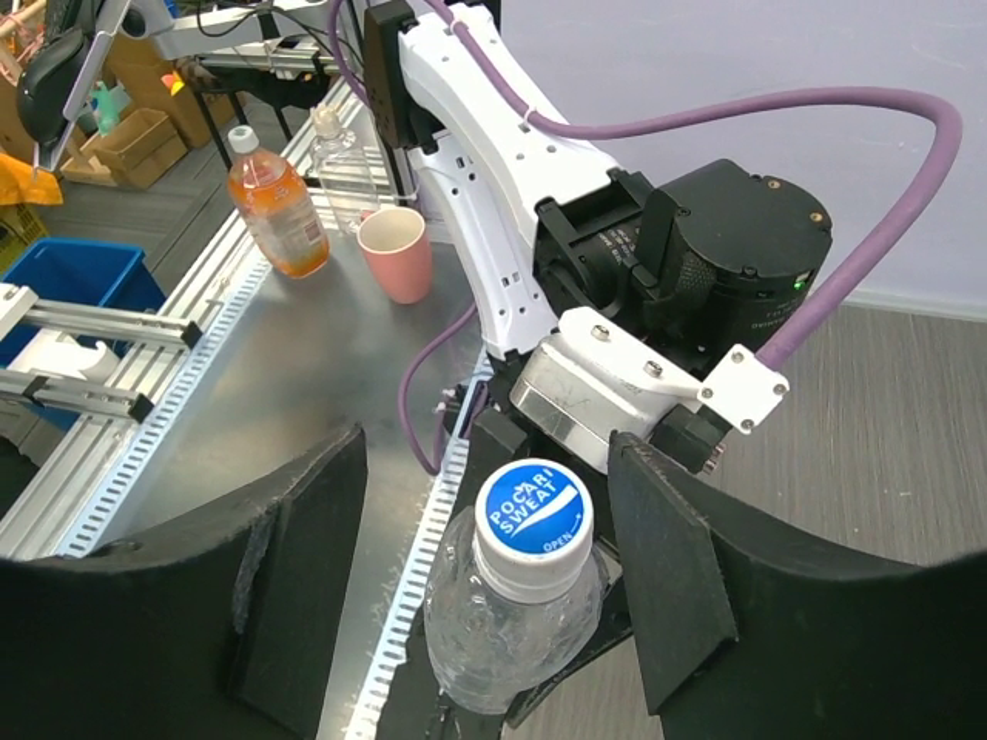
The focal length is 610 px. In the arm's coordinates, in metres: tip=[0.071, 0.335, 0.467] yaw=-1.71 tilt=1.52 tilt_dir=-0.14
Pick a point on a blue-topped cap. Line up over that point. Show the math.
Blue-topped cap: pixel (532, 514)
Where the gripper would land: (528, 710)
Gap right in the image: about 0.011 m
Gap up in the image: about -0.017 m (as if seen from straight overhead; perspective puts the point's pixel above the landing spot)
Image right, in the arm's axes = (cos(yaw), sin(yaw)) = (cos(-1.71), sin(-1.71)) = (-0.139, -0.990)
Image up, in the arm's axes = (-sin(yaw), cos(yaw)) = (0.990, -0.139)
Move = gap right * image right + gap up * image up = 0.011 * (-0.139, -0.990) + (-0.017) * (0.990, -0.139) = (-0.018, -0.009) m
Target = tip + move = (0.071, 0.335) + (-0.018, -0.009) = (0.053, 0.326) m
Distance to move = sqrt((-0.018)^2 + (-0.009)^2) = 0.02012 m
Lined up to begin with (within 0.02 m)? 0.02012 >= 0.02, so no
